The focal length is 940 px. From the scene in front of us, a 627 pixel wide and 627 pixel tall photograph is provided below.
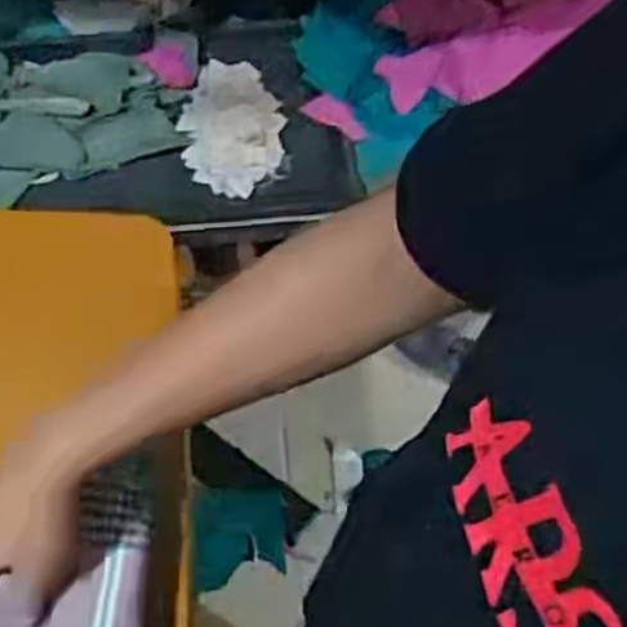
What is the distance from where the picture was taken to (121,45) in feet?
3.10

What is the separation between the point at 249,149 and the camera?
2.884 feet

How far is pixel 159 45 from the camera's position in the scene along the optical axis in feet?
3.10

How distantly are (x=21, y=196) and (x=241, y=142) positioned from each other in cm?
21.4

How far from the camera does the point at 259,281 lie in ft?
1.52

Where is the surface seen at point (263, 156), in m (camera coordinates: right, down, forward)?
(-0.049, -0.148, 0.879)

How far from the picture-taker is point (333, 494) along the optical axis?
1367mm

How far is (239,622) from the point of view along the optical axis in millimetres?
1277

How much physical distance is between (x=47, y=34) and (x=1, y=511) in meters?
0.61

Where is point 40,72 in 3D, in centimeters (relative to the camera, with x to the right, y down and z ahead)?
(-26.8, -23.6, 88.8)

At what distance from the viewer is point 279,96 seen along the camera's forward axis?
914 millimetres

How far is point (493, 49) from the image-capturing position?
3.058ft

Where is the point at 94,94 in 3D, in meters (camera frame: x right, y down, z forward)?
(-0.209, -0.209, 0.872)

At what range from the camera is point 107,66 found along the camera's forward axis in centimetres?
89.4
